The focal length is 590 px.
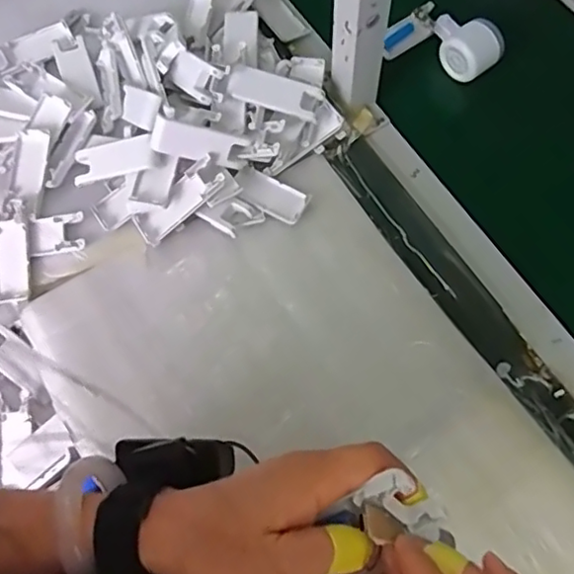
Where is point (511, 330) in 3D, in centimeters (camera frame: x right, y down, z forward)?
(22.4, 4.3, 59.3)

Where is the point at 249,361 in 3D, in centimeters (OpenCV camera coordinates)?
(-3.7, 7.3, 59.9)

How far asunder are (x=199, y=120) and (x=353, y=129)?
0.578 feet

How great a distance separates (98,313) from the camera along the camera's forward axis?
614 mm

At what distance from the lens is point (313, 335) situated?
598 millimetres

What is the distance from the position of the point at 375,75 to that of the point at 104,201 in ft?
1.079

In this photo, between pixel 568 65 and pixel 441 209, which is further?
pixel 568 65

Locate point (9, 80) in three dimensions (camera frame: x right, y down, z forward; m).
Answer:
(-0.324, -0.241, 0.680)

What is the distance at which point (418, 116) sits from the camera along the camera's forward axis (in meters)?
0.782

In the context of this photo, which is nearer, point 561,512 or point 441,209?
point 561,512

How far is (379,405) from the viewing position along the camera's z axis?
0.572 metres

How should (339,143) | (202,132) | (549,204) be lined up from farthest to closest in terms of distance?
(549,204) → (339,143) → (202,132)

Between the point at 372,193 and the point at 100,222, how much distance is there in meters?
0.298

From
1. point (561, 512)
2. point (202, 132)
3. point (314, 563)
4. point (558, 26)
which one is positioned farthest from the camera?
point (558, 26)

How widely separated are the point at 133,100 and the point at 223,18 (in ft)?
0.497

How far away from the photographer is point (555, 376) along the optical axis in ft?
1.898

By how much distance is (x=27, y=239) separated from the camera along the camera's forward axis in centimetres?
62.0

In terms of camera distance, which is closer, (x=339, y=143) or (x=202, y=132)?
(x=202, y=132)

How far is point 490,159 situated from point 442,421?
1.474ft

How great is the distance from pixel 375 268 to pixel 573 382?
218 millimetres

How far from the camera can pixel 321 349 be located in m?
0.595

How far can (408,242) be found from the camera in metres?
0.632

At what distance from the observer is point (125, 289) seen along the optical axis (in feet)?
2.028
